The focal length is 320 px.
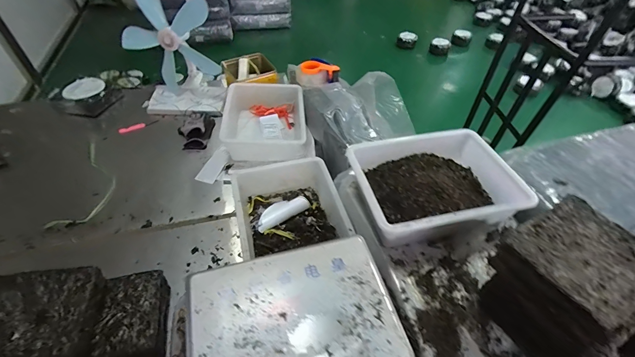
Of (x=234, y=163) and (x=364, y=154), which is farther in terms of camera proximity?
(x=234, y=163)

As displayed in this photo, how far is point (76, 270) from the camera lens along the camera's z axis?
2.229 feet

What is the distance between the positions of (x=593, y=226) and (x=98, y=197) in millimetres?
1260

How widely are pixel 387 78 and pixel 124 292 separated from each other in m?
1.215

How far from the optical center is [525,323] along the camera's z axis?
587mm

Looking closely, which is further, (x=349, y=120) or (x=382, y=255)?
(x=349, y=120)

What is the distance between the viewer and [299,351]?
1.578 feet

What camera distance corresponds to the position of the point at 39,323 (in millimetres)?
599

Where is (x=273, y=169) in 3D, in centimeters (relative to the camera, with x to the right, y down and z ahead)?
(-13.6, -2.9, 99.2)

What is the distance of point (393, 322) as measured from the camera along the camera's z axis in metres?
0.515

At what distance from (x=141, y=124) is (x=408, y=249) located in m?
1.089

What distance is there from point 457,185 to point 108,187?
3.432 ft

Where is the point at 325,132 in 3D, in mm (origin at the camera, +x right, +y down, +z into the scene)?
(28, -156, 1094)

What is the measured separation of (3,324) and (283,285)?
1.766 feet

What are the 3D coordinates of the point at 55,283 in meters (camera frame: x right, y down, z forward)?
(-0.535, 0.214, 0.658)

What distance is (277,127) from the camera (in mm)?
1249

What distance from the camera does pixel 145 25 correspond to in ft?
5.915

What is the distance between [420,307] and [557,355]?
0.232 m

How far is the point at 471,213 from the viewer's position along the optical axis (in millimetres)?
669

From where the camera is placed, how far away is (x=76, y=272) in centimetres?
67.3

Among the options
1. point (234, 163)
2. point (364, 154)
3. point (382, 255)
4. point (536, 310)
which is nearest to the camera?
point (536, 310)

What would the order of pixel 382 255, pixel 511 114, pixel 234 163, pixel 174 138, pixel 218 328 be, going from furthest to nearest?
pixel 511 114
pixel 174 138
pixel 234 163
pixel 382 255
pixel 218 328

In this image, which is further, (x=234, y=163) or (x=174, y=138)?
(x=174, y=138)
